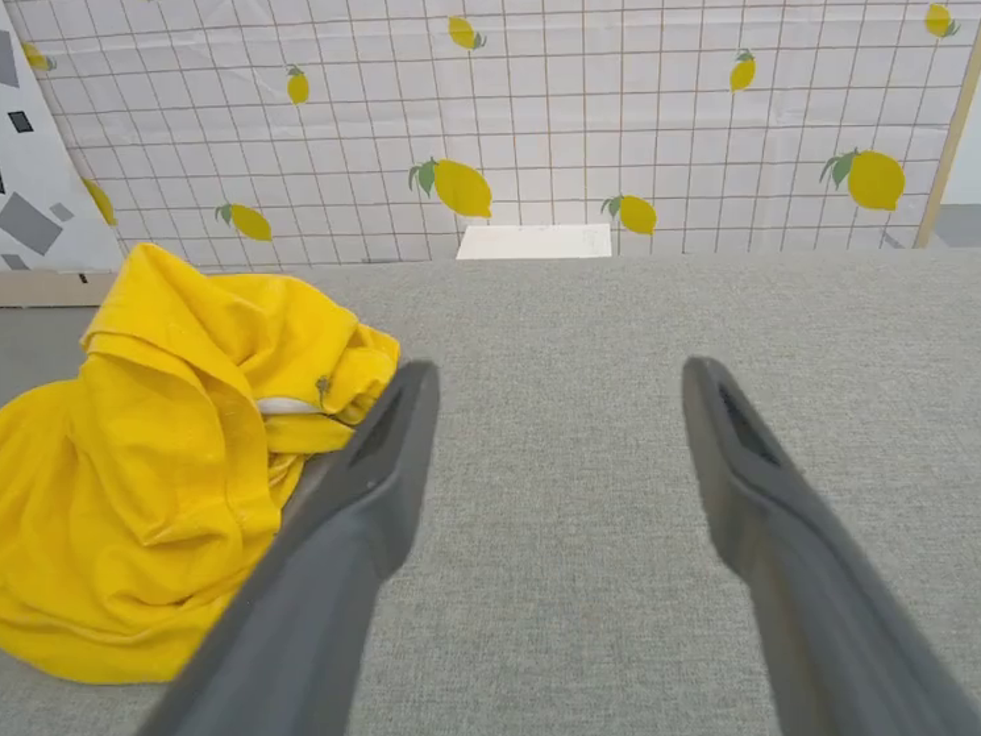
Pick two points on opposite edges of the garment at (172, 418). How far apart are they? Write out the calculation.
Real size ≈ 17.1 cm
Edges: (5, 649), (276, 275)
Size in pixels = √((276 - 5)² + (649 - 275)²) = 462 px
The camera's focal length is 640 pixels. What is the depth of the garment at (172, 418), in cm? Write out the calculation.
Depth = focal length × real size / size in pixels = 640 × 17.1 / 462 = 23.7 cm
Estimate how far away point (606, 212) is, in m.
0.96
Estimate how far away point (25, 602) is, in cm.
21.7
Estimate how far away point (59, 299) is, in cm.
111.3
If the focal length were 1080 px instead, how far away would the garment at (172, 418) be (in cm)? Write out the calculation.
Depth = focal length × real size / size in pixels = 1080 × 17.1 / 462 = 40.0 cm
